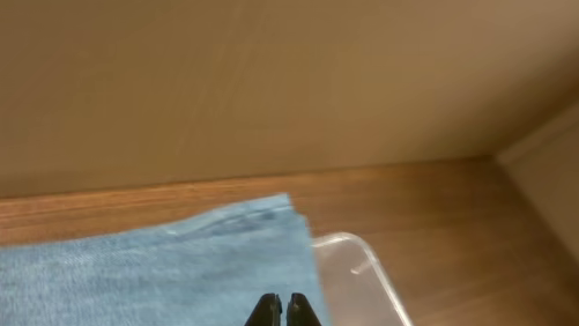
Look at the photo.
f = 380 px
I want to know how far the spot at (340, 64) is from the camera. Report lengths in inches.
Answer:
It's about 15 inches away.
I want to know how far the spot at (529, 130) is from the camera. Report lengths in inches.
Answer:
It's about 30 inches away.
I want to know how far the spot at (125, 236) is from the camera. Report lengths in inches.
Answer:
It's about 8 inches away.
I want to know how far the spot at (59, 147) is from the camera. Report lengths in inches.
Answer:
It's about 13 inches away.
I want to know how far the spot at (155, 111) is from the camera. Report lengths in inches.
Answer:
It's about 13 inches away.
I want to know how far the spot at (194, 91) is from the camera. Report lengths in inches.
Answer:
It's about 13 inches away.
What depth does the camera see the spot at (409, 32) at? Report lengths in inches.
Answer:
Around 15 inches.
Could you work out the distance between the spot at (529, 130) and the spot at (409, 32)? Report lengths in inches.
Answer:
It comes to 22 inches.
